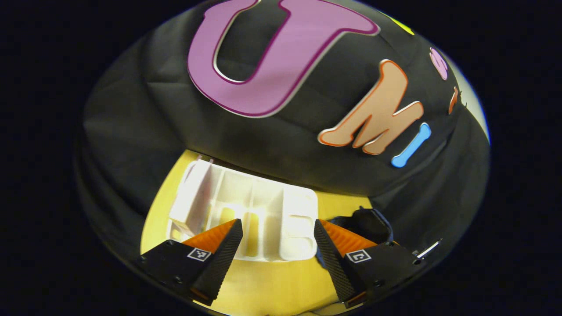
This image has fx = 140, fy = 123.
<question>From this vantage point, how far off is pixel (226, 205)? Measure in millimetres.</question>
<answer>402 mm or so.</answer>
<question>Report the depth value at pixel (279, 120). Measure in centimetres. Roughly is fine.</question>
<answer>It's roughly 31 cm from the lens.</answer>
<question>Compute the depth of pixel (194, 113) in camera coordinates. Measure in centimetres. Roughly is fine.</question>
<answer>Around 28 cm.</answer>
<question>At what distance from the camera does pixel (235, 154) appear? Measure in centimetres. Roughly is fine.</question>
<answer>Maybe 41 cm.</answer>
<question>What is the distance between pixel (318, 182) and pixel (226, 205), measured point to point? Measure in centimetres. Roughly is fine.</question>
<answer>The distance is about 36 cm.</answer>
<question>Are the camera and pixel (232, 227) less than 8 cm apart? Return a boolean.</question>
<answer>False</answer>
